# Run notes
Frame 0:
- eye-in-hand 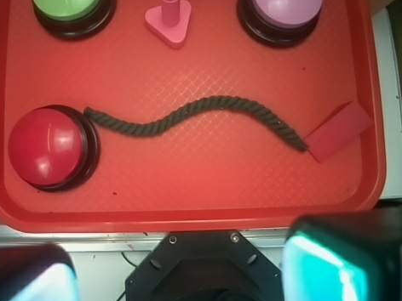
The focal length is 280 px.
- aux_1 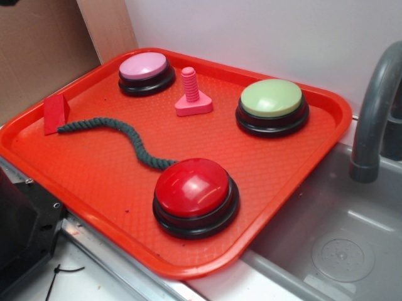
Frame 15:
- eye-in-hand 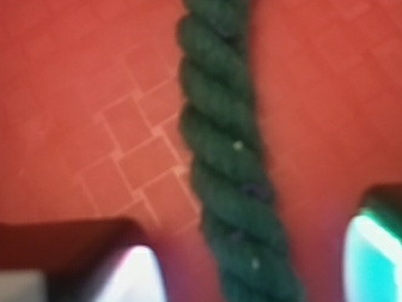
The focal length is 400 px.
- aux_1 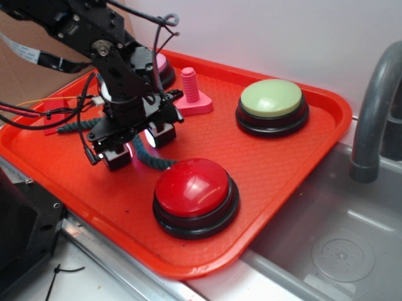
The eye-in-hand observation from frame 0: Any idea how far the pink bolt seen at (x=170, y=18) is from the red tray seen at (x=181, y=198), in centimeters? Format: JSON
{"answer_cm": 18}
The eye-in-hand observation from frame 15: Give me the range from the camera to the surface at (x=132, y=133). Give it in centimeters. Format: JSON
{"answer_cm": 8}
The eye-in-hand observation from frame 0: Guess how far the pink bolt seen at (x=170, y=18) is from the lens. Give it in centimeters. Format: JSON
{"answer_cm": 27}
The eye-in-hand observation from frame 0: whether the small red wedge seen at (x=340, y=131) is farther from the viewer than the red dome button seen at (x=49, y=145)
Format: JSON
{"answer": true}
